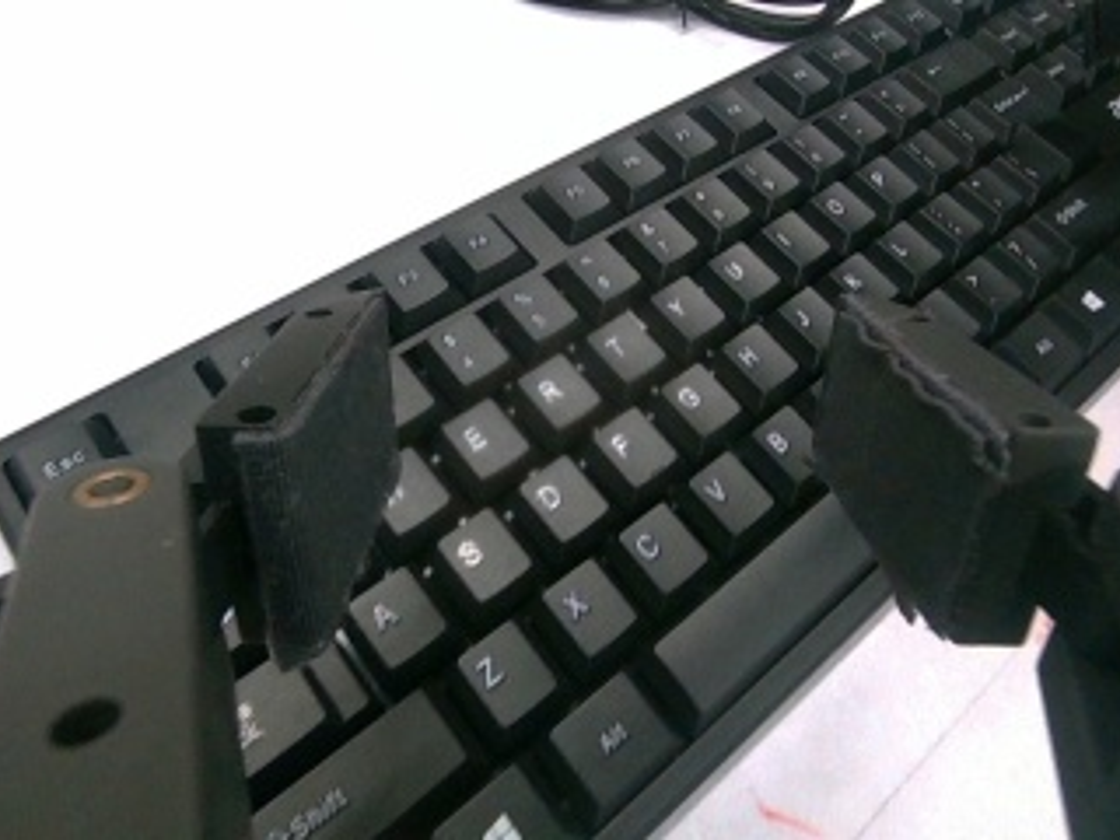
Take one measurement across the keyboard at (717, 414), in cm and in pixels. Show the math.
True size ~ 13.1 cm
Edge pixels: (584, 147), (836, 651)
Size in pixels = sqrt((836 - 584)**2 + (651 - 147)**2) = 563 px
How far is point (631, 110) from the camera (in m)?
0.235
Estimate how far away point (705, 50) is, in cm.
25.4
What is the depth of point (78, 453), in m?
0.140
